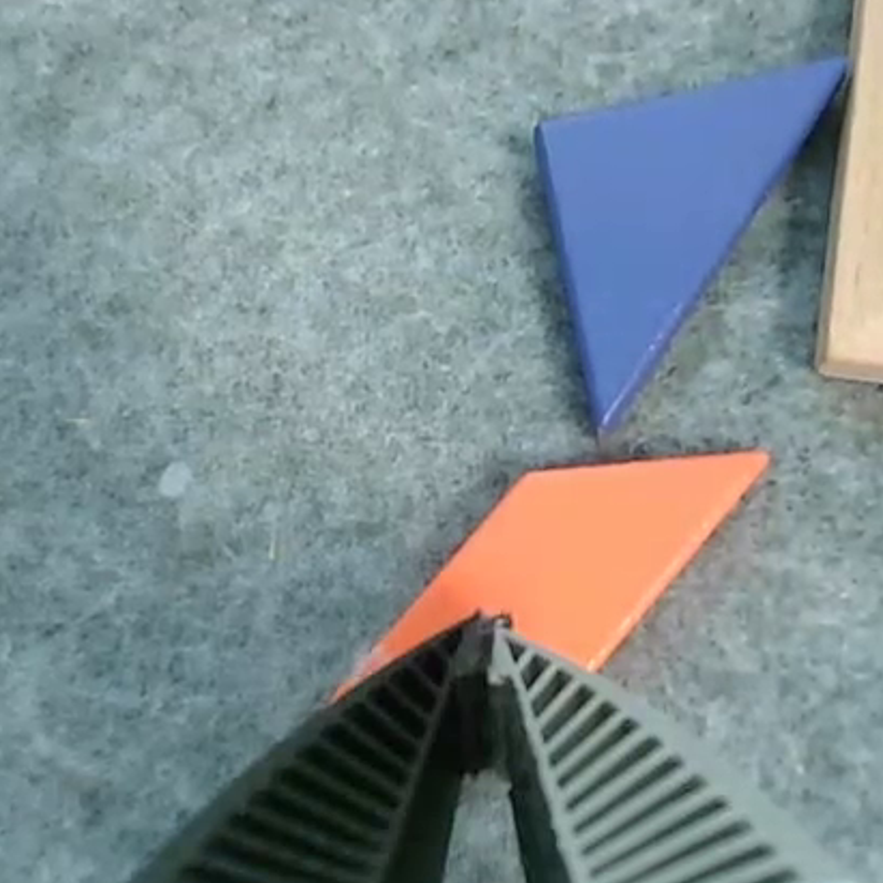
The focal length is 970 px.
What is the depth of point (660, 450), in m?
0.142
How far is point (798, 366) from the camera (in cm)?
14.2
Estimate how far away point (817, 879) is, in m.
0.080
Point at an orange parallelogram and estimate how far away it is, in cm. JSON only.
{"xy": [598, 551], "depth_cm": 13.2}
